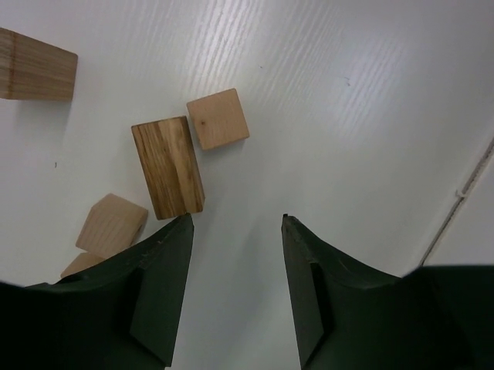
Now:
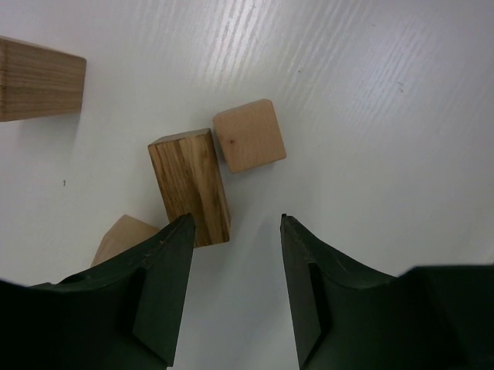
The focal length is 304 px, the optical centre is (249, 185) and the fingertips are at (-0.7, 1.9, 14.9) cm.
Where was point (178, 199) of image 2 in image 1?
[157, 173]
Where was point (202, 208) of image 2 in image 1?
[178, 181]
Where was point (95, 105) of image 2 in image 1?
[85, 94]
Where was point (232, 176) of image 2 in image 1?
[204, 153]
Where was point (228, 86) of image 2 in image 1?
[201, 80]
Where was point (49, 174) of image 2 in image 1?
[42, 155]
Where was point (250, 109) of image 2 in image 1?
[218, 96]
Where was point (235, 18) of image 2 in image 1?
[206, 22]
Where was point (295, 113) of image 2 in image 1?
[258, 103]
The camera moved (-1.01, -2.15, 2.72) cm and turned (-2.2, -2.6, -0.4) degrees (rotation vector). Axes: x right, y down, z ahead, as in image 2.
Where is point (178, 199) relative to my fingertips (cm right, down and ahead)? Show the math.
Same point in image 1: (157, 173)
Lens distortion: small
Without the rotation = (157, 173) rotated by (2.2, 2.6, 0.4) degrees = (172, 161)
Shift in y = 161 - 199 = -38 px
Pixels from centre = 161 - 185 = -24 px
Depth = (focal length * move down - pixels from centre * move ahead) / shift = (304 * (-2.15) - (-24) * 2.72) / (-38) = (-653.6 - (-65.28)) / (-38) = -588.32 / (-38) = 15.5 cm
Right of the camera = (x - centre x) * depth / focal length = (178 - 249) * 15.5 / 304 = -3.6 cm
Down from the camera = (y - centre y) * depth / focal length = (199 - 185) * 15.5 / 304 = 0.7 cm
From the fingertips = (right, down, depth) - fingertips = (-3.6, 0.7, 15.5) - (-0.7, 1.9, 14.9) = (-2.9, -1.2, 0.6) cm
Would closing now pinch that exact spot? maybe
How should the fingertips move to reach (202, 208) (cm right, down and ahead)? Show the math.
Same point in image 1: (178, 181)
Lens distortion: small
Without the rotation = (178, 181) rotated by (2.2, 2.6, 0.4) degrees = (192, 169)
Shift in y = 169 - 208 = -39 px
Pixels from centre = 169 - 185 = -16 px
Depth = (focal length * move down - pixels from centre * move ahead) / shift = (304 * (-2.15) - (-16) * 2.72) / (-39) = (-653.6 - (-43.52)) / (-39) = -610.08 / (-39) = 15.6 cm
Right of the camera = (x - centre x) * depth / focal length = (202 - 249) * 15.6 / 304 = -2.4 cm
Down from the camera = (y - centre y) * depth / focal length = (208 - 185) * 15.6 / 304 = 1.2 cm
From the fingertips = (right, down, depth) - fingertips = (-2.4, 1.2, 15.6) - (-0.7, 1.9, 14.9) = (-1.7, -0.7, 0.7) cm
Would closing now pinch that exact spot? maybe
